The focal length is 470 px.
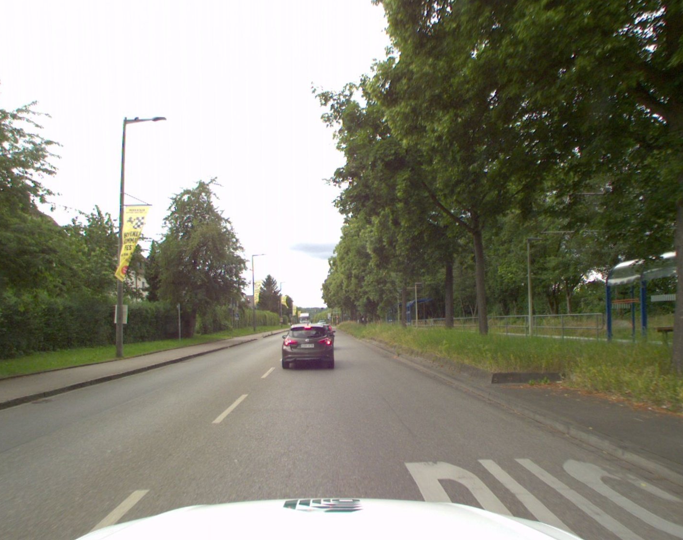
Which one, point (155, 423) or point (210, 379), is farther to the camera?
point (210, 379)

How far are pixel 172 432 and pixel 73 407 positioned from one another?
407cm

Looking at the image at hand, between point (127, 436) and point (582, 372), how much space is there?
28.8 feet

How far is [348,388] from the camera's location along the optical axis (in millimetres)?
10838

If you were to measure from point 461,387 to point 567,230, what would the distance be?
467 centimetres

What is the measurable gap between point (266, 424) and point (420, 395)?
392 cm

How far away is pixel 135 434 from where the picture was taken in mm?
6511

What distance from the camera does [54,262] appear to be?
13.9 meters

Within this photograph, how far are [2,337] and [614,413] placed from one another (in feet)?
66.8

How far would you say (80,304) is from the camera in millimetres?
23606

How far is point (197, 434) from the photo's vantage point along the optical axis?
639cm

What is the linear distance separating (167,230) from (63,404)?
1225 inches

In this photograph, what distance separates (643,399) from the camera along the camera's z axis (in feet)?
24.9

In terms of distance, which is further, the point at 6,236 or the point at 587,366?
the point at 6,236

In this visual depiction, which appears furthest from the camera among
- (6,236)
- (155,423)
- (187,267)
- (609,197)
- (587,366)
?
(187,267)

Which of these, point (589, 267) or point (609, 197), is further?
point (589, 267)

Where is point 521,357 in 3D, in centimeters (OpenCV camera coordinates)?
(409, 201, 1081)

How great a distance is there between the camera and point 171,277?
37529 millimetres

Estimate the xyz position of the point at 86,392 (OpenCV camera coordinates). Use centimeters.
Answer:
(-652, 308, 1130)

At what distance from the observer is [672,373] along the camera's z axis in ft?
24.4

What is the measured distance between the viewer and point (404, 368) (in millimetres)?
15332

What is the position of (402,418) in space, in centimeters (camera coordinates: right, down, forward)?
(97, 234, 734)

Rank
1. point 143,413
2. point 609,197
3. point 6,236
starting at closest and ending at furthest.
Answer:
point 143,413, point 609,197, point 6,236
